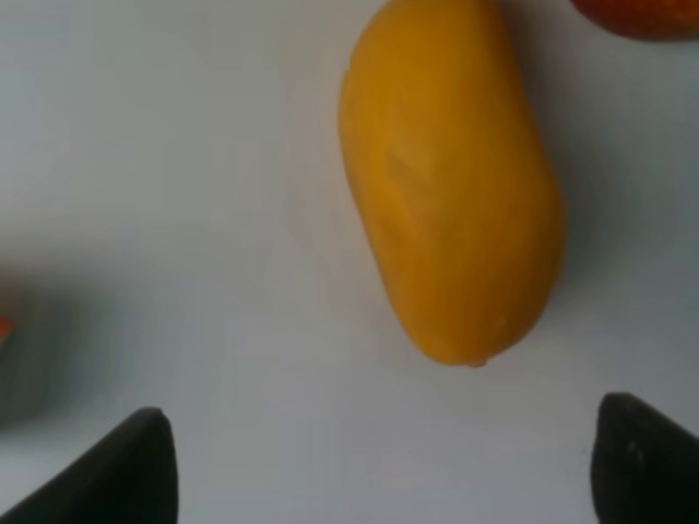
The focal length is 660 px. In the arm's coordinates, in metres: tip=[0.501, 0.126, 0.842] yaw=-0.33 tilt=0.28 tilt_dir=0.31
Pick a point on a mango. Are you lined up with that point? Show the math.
Mango: at (452, 187)
Where the gripper would land: (295, 283)
Offset right in the image ≈ 0.033 m
Offset up in the image ≈ 0.038 m
Image right, in the arm's axes = (cos(yaw), sin(yaw)) = (cos(-0.33), sin(-0.33)) = (0.946, -0.324)
Image up, in the arm's axes = (-sin(yaw), cos(yaw)) = (0.324, 0.946)
Move = offset right * image right + offset up * image up = 0.033 * (0.946, -0.324) + 0.038 * (0.324, 0.946) = (0.044, 0.025) m
New position = tip + move = (0.501, 0.126) + (0.044, 0.025) = (0.545, 0.151) m
Length of the move = sqrt(0.044^2 + 0.025^2) = 0.051 m
Lined up (within 0.02 m)? 0.051 >= 0.02, so no
